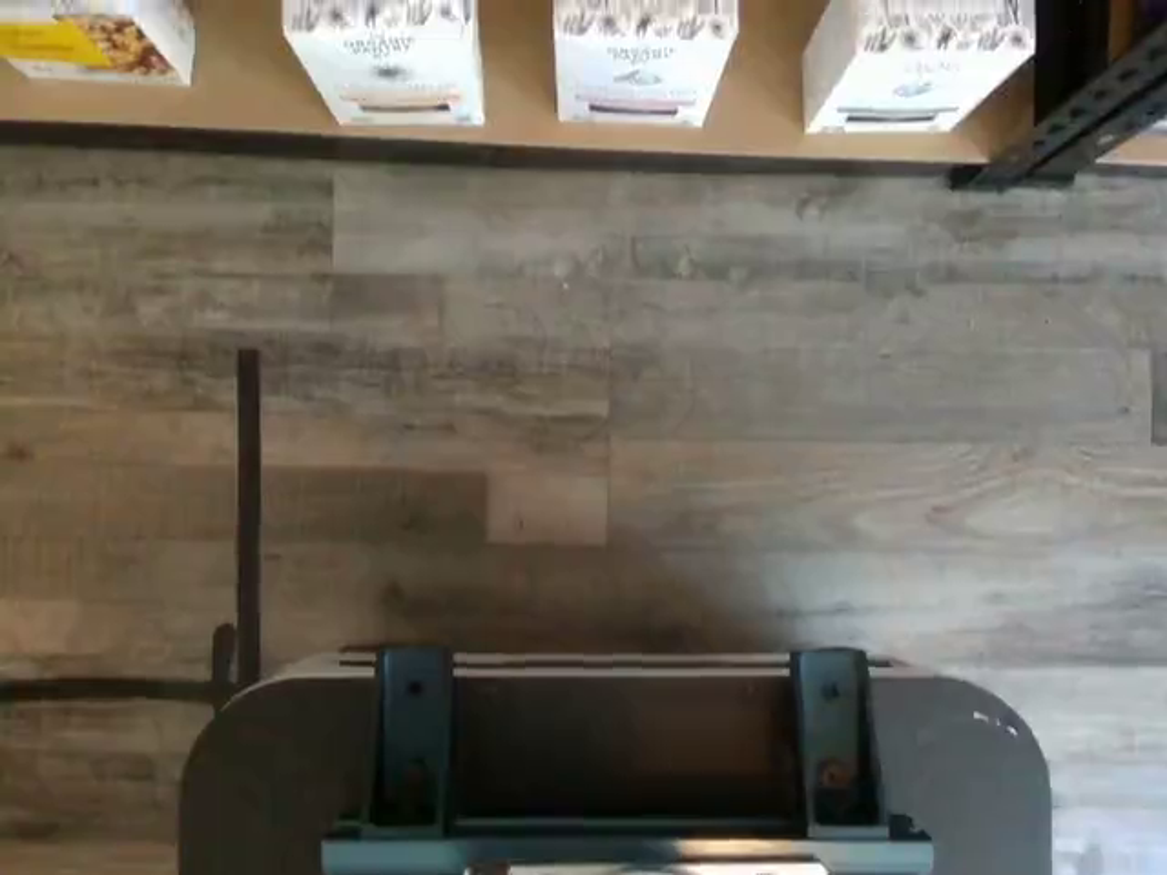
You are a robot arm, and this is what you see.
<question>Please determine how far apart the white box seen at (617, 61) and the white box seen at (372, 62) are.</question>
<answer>171 mm</answer>
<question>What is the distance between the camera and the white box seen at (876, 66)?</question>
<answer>763 mm</answer>
